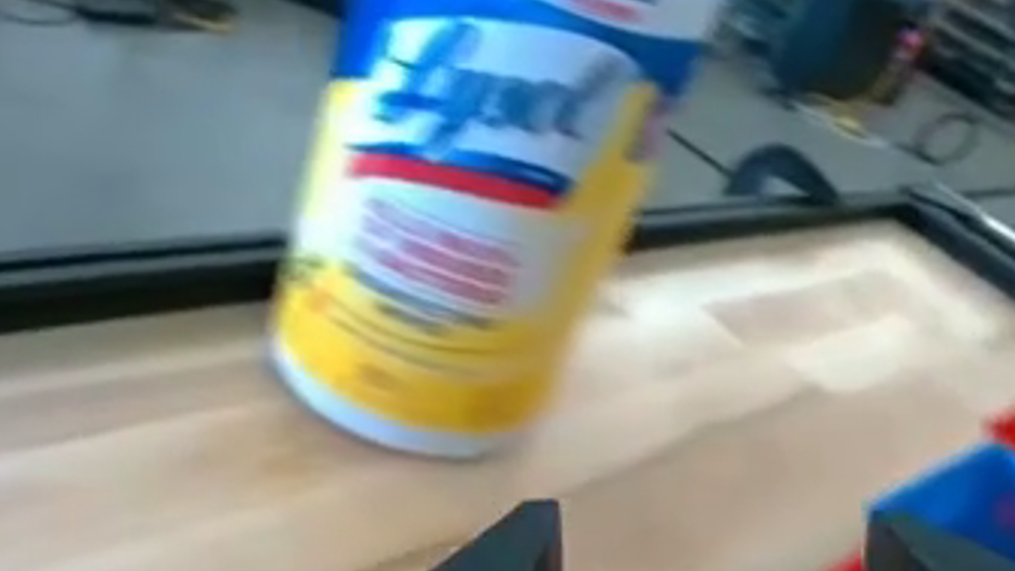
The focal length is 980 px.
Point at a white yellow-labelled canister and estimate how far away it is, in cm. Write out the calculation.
Pixel: (499, 125)
Edges: (328, 87), (650, 159)
Apparent size = sqrt((650 - 328)^2 + (159 - 87)^2) = 330 px
Actual size: about 10.8 cm
Distance from the camera = focal length * actual size / apparent size = 980 * 10.8 / 330 = 32.1 cm
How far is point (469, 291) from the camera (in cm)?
33.3
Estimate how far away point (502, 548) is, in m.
0.092
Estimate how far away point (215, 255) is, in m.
0.412
